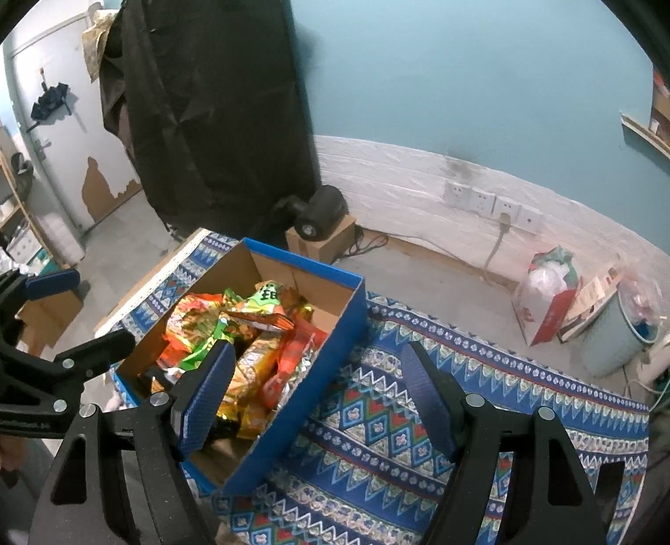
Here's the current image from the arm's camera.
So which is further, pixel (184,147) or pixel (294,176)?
Looking at pixel (184,147) and pixel (294,176), the one further back is pixel (294,176).
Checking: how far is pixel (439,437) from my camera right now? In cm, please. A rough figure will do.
The z-distance from the camera to pixel (439,437) is 7 centimetres.
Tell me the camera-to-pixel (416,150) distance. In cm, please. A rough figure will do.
From where the picture was taken, pixel (416,150) is about 77 centimetres away.
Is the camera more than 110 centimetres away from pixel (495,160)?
No
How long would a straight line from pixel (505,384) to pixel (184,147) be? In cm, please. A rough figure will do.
From pixel (505,384) to pixel (184,147) it is 83 centimetres.
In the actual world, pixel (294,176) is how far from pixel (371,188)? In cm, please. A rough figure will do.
The direct distance between pixel (294,176) and pixel (371,188) works out to 29 centimetres.
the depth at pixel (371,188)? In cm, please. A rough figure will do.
The depth of pixel (371,188) is 96 centimetres.
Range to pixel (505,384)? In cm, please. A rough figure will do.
Measured from the camera, pixel (505,384) is 31 centimetres away.
